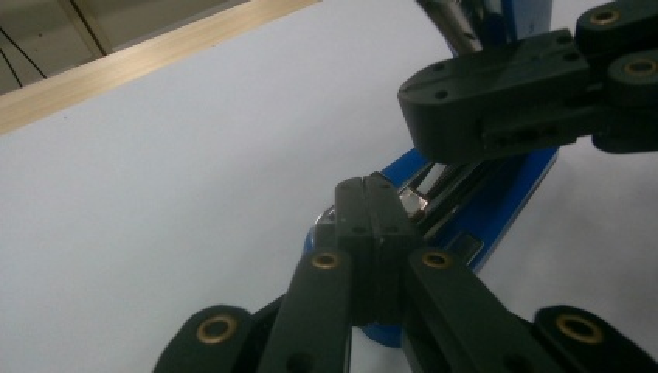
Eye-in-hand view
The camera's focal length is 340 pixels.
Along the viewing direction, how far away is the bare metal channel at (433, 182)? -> 0.125 m
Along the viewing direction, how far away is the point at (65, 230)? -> 0.153 m
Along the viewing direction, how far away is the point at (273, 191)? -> 0.162 m
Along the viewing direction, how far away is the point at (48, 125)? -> 0.203 m
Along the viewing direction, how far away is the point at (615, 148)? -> 0.075 m
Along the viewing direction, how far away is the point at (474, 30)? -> 0.089 m
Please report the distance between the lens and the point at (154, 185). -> 0.168 m
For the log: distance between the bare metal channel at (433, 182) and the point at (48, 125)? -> 0.227 m
